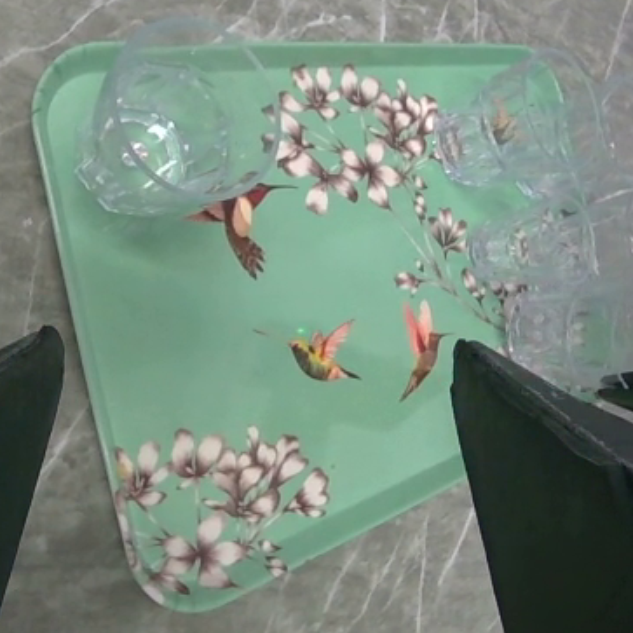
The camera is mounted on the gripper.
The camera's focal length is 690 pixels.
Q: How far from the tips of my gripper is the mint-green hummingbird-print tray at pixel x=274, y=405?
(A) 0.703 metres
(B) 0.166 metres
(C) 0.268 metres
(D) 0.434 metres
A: (C) 0.268 metres
